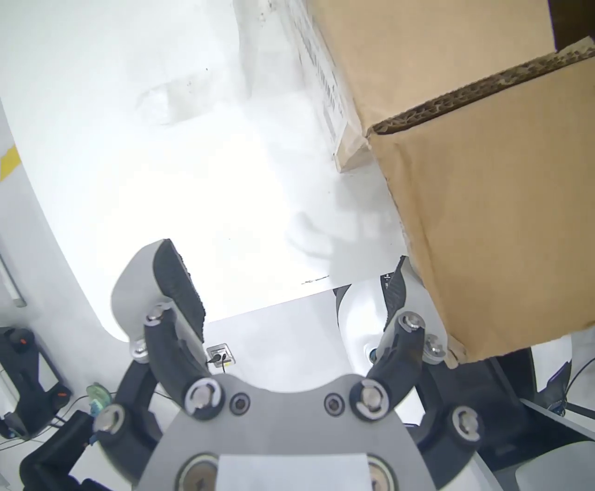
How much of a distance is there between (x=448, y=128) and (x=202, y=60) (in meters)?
0.273

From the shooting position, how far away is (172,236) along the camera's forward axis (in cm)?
29.3

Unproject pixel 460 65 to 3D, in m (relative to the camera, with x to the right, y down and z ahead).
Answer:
(0.065, -0.070, 0.078)

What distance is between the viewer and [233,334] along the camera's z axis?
41.02 inches

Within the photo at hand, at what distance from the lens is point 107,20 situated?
0.778ft

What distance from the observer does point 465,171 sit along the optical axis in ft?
0.284

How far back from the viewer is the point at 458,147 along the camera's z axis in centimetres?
8.5

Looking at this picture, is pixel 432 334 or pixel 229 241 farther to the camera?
pixel 229 241

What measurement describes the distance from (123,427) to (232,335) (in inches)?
42.08

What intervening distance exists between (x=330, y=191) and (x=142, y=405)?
0.767 feet

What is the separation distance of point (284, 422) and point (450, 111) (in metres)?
0.123

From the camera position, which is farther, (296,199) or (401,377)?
(296,199)

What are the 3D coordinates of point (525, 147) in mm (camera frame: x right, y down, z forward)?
(93, -40, 80)

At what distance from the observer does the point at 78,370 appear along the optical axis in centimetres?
128.1

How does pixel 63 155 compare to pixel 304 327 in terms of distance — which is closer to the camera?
pixel 63 155

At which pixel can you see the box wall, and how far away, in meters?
(488, 186), 0.086 meters

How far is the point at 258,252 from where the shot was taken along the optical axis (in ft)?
0.922

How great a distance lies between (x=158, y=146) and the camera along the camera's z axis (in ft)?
0.873
